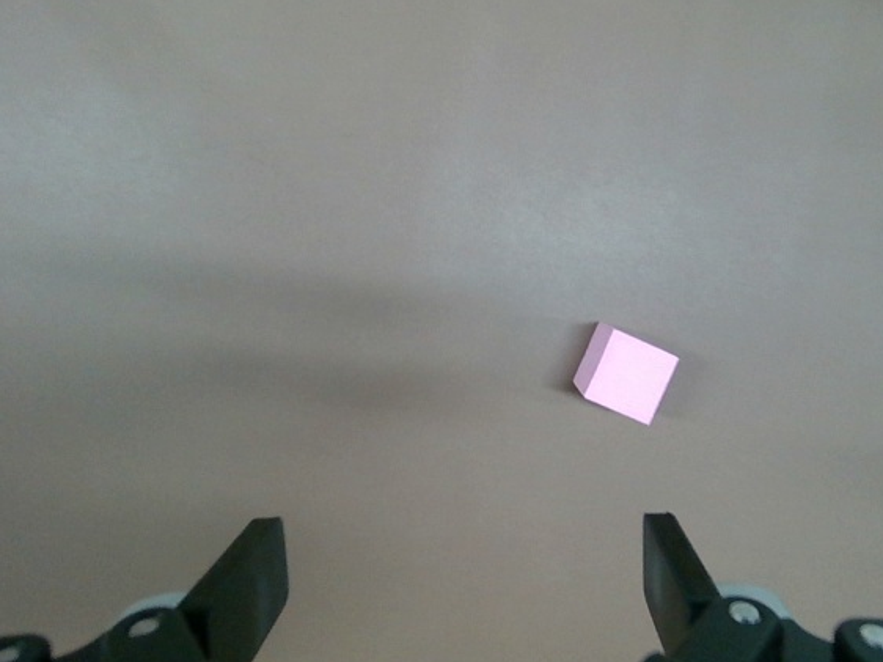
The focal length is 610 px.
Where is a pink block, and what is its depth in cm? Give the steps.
Location: (622, 376)
Edge pixels: (609, 407), (639, 340)
Size in pixels = sqrt((639 - 609)^2 + (407 - 340)^2) = 73 px
Physical size ≈ 6.0 cm
Distance from the camera = focal length * physical size / size in pixels = 610 * 6.0 / 73 = 50.1 cm
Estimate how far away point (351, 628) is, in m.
0.56
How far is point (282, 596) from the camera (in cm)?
14.4
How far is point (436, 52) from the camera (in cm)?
51.7
